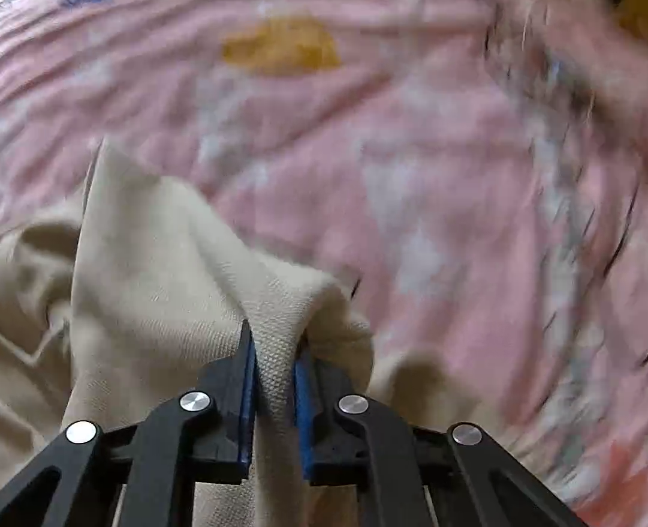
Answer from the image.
The surface at (52, 197) is at a depth of 24.5 cm.
Along the camera's viewing axis, the surface at (195, 329) is 12.4 cm out.
Relative to the camera, the surface at (346, 458) sits at a depth of 6.6 cm.
The camera's distance to the surface at (429, 304) is greater than its distance to the surface at (220, 364) by 15.9 cm.
